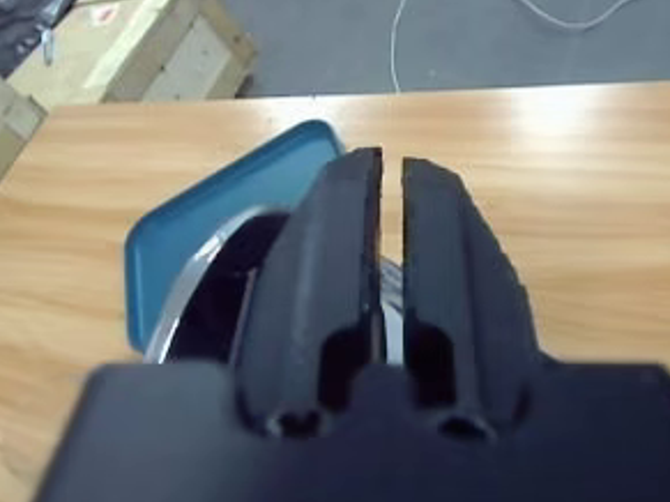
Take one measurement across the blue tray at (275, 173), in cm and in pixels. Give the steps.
Real size ≈ 23.6 cm
Edges: (127, 299), (313, 121)
Size in pixels = √((313 − 127)² + (299 − 121)²) = 257 px
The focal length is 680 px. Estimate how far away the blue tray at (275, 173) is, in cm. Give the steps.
Distance from the camera = focal length × real size / size in pixels = 680 × 23.6 / 257 = 62.4 cm
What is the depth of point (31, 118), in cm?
117.3
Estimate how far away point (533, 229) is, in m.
0.488
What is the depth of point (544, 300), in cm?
45.4
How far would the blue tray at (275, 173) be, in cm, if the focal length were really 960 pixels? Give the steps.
Distance from the camera = focal length × real size / size in pixels = 960 × 23.6 / 257 = 88.2 cm
